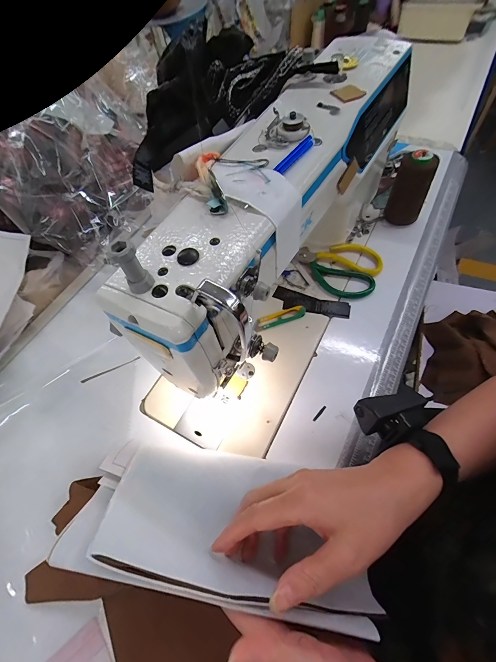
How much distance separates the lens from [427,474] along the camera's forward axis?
0.843ft

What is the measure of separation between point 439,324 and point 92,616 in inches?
33.24

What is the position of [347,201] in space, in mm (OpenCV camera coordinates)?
(140, -182, 423)

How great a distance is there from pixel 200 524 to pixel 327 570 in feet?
0.40

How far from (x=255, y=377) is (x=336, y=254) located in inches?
9.66

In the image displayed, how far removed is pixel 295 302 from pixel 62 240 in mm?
436

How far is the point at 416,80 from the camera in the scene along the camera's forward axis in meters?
1.04

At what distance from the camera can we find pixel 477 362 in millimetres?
663

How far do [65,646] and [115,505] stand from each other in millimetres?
158

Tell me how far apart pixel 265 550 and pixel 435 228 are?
55.5 centimetres

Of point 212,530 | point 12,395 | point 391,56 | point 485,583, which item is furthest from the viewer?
point 12,395

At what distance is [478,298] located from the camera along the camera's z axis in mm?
812

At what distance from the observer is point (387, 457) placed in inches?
10.94

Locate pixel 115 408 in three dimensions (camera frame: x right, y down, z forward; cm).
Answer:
(-18.7, 11.0, 42.4)

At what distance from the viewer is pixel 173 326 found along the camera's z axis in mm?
198

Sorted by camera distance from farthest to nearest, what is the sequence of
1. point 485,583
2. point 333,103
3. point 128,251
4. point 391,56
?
point 391,56 → point 333,103 → point 485,583 → point 128,251

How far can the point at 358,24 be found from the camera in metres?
0.90

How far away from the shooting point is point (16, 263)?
49.2 cm

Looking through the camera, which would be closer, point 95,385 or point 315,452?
point 315,452

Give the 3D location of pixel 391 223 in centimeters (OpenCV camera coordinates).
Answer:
(25.7, -19.2, 53.8)

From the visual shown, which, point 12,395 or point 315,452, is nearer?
point 315,452

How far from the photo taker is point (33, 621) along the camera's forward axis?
29.7 centimetres

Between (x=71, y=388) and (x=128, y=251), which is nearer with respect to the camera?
(x=128, y=251)
